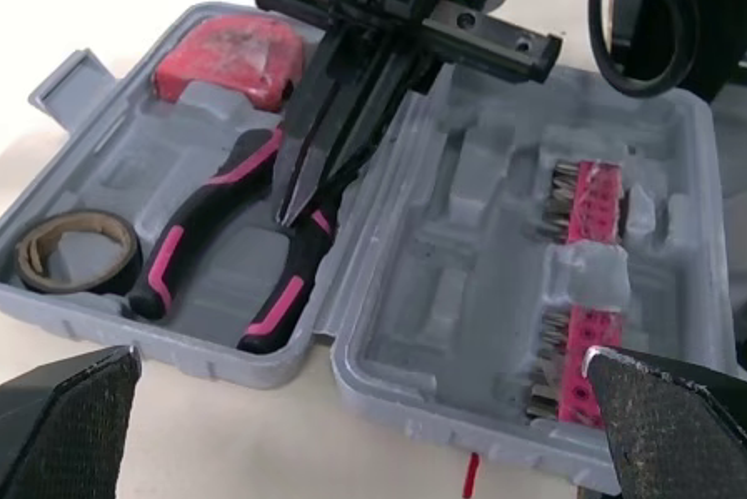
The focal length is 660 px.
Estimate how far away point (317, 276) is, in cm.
23.0
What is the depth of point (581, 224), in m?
0.25
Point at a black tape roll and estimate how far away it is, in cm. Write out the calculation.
Position in the image: (40, 239)
Edges: (17, 252), (140, 252)
Size in pixels = 140 - 17 = 123 px
True size ~ 4.5 cm
Depth = focal length * true size / size in pixels = 660 * 4.5 / 123 = 24.1 cm
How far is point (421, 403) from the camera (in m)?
0.19
